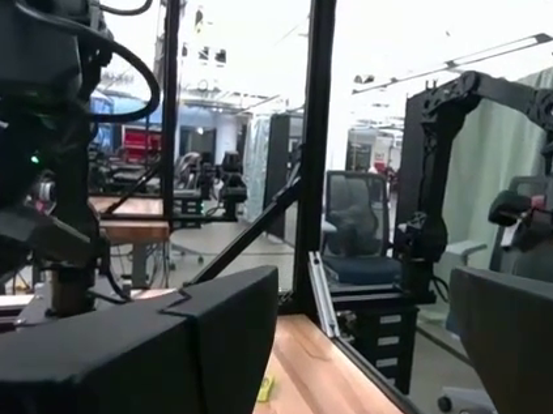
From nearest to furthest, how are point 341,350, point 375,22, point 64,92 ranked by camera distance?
point 64,92
point 341,350
point 375,22

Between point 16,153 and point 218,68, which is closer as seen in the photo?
point 16,153

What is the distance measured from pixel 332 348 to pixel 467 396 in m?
1.73

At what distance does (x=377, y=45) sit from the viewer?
12.394 ft

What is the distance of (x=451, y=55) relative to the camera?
3.58m

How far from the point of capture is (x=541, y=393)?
0.07 m

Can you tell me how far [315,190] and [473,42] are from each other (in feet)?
11.10

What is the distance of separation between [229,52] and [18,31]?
3.94 m

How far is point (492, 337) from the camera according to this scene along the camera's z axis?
0.08 m

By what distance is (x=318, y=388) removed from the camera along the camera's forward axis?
500 millimetres

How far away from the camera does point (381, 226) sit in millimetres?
3048

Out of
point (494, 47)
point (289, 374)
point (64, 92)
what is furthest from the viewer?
point (494, 47)

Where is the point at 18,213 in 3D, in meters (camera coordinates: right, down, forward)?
(-0.193, 0.005, 0.346)

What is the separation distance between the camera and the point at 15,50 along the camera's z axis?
31.5cm

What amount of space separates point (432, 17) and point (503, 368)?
161.99 inches

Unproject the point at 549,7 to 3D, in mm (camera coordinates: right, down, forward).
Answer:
(1989, -1467, 2863)

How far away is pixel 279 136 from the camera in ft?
13.07

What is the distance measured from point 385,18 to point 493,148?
1863 mm

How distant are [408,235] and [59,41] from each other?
670 mm

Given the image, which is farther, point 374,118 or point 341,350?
point 374,118

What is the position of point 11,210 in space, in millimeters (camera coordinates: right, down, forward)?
(-197, 3, 345)

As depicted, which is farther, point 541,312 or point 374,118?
point 374,118

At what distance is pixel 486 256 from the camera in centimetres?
201.6
